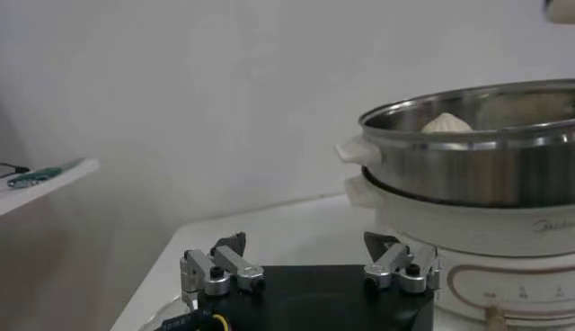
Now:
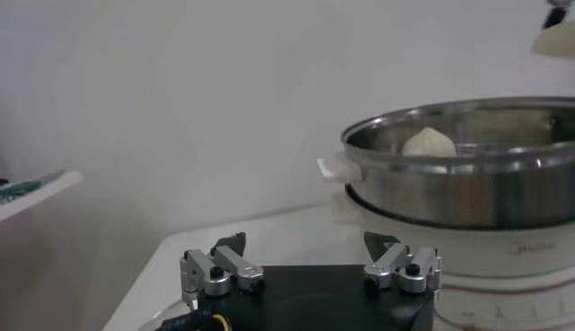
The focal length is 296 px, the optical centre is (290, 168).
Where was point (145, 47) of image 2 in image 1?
[160, 37]
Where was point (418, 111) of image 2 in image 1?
[436, 97]
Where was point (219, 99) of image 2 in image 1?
[233, 89]
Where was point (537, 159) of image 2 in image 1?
[563, 135]
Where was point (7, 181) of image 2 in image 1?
[28, 169]
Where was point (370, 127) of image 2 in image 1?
[387, 113]
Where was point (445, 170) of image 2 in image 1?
[466, 147]
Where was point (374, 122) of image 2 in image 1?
[391, 108]
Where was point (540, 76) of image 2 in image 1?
[561, 64]
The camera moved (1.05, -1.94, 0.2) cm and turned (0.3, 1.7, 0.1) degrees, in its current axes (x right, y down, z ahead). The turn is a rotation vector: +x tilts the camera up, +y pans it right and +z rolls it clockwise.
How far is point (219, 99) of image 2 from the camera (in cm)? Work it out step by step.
Match in image 1: (233, 89)
Lens distortion: small
Without the rotation = (233, 89) rotated by (-0.3, -1.7, -0.1) degrees = (224, 90)
Shift in y = 90 - 99 = -9 px, too small to triangulate
Estimated depth ~ 64.3 cm
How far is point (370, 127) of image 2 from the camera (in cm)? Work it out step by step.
Match in image 1: (387, 113)
Lens distortion: small
Without the rotation = (387, 113) rotated by (-0.3, -1.7, -0.1) degrees = (377, 115)
Shift in y = 115 - 127 = -12 px
Pixels from centre = 115 - 168 = -53 px
Depth = (focal length * move down - pixels from centre * move ahead) / shift = (296 * (-1.94) - (-53) * 0.2) / (-12) = (-574.24 - (-10.6)) / (-12) = -563.64 / (-12) = 47.0 cm
